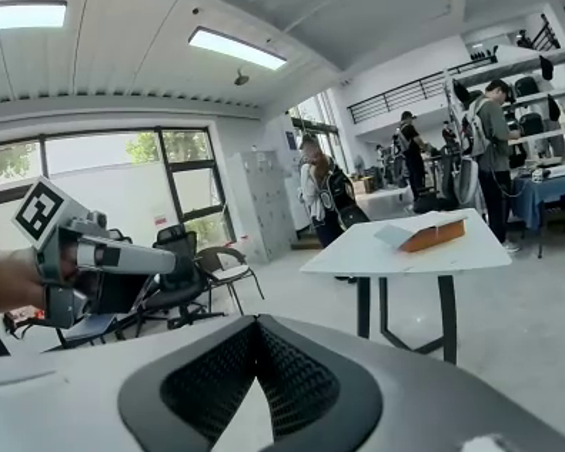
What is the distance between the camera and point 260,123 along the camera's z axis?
14.118 ft

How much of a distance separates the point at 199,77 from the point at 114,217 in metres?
2.28

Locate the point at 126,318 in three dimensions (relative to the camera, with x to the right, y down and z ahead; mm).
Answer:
(-1727, 1080, 1979)

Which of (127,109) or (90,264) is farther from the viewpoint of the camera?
(127,109)

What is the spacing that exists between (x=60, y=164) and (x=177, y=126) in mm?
1914

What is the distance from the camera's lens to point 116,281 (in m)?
0.21

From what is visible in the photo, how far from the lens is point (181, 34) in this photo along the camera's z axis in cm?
156.3

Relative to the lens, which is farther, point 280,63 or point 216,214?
point 216,214

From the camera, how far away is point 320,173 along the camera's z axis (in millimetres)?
1925

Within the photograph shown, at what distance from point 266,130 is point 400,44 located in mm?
2985

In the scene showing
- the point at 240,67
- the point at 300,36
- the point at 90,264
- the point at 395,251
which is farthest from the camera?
the point at 240,67

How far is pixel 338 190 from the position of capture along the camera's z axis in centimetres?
191.2

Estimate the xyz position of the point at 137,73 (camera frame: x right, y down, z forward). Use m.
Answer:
(-1.691, -1.814, 1.869)

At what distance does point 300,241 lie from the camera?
3884 millimetres

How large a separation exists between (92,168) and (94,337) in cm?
223.8

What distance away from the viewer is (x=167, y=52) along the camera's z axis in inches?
68.08

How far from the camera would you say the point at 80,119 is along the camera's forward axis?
1824 mm

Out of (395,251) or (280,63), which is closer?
(395,251)

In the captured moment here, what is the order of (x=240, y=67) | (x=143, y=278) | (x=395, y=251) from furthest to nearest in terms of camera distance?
(x=240, y=67)
(x=395, y=251)
(x=143, y=278)

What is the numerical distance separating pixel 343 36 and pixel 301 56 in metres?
0.65

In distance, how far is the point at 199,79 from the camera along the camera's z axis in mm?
2485

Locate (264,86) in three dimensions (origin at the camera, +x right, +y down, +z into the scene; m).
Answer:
(-0.270, -2.412, 3.290)

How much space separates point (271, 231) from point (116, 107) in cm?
297.2
